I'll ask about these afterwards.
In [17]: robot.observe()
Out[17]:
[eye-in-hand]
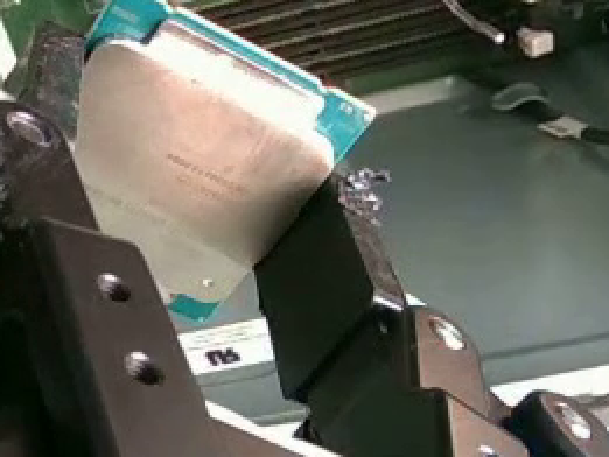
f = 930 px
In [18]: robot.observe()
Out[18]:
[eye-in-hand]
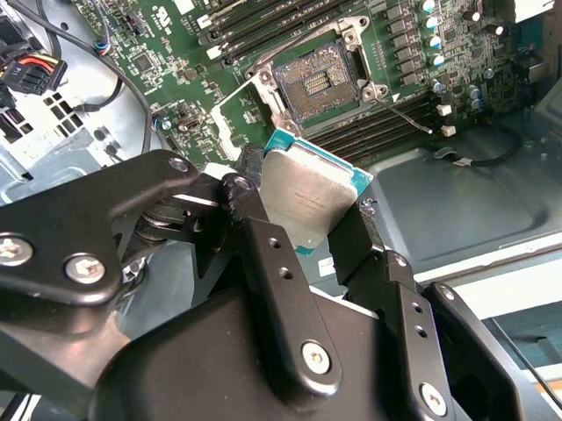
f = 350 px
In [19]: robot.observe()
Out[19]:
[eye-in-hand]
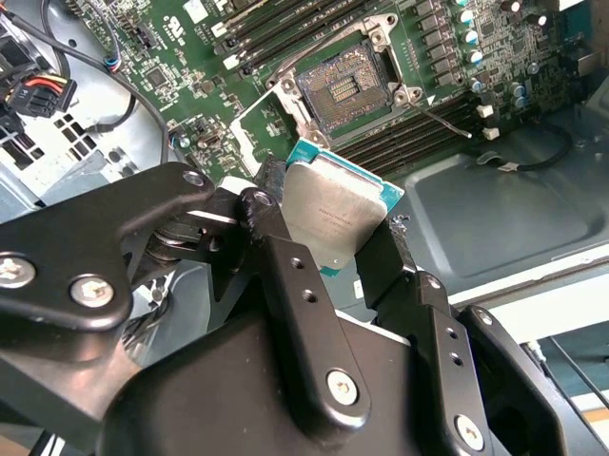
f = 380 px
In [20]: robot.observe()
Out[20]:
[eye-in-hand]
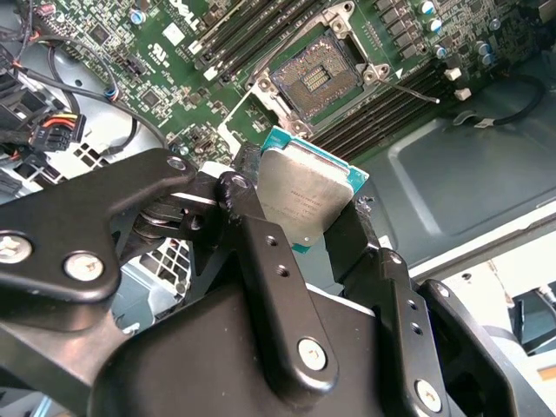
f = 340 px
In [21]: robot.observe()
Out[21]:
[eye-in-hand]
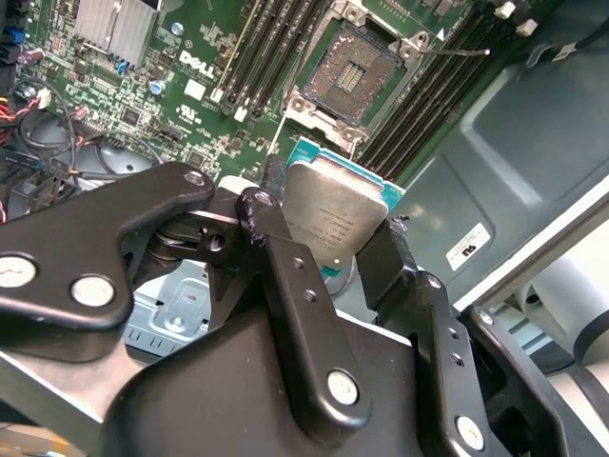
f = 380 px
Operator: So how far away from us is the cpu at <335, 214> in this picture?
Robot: Roughly 143 millimetres.
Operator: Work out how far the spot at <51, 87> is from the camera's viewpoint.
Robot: I'd estimate 281 millimetres.
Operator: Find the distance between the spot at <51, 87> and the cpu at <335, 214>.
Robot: Somewhere around 264 millimetres.
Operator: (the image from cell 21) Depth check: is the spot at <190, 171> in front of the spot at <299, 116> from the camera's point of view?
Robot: yep
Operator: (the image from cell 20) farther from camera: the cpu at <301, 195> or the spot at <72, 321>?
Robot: It's the cpu at <301, 195>.
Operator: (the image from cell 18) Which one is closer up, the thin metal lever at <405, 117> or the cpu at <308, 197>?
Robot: The cpu is nearer the lens.
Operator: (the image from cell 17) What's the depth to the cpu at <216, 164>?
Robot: That's 144 millimetres.
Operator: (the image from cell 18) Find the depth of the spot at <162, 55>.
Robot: Depth: 275 millimetres.
